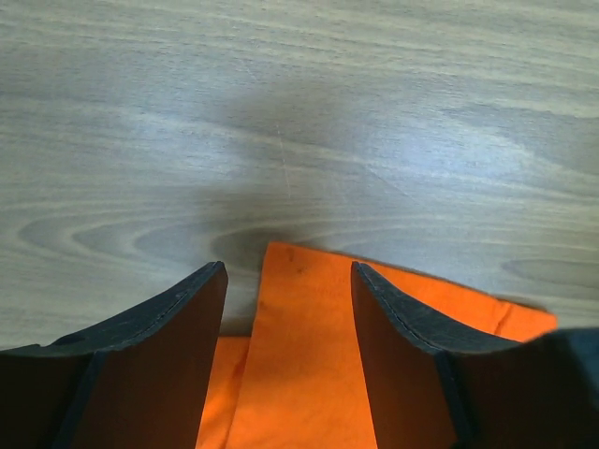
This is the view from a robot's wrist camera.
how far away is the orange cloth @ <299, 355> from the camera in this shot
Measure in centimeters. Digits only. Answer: 18.3
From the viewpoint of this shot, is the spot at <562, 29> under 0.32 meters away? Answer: Yes
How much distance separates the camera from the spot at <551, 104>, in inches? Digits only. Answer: 6.9
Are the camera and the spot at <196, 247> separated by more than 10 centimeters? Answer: Yes
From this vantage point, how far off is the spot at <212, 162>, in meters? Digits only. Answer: 0.166
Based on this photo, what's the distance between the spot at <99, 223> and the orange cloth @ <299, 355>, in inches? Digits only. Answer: 4.5
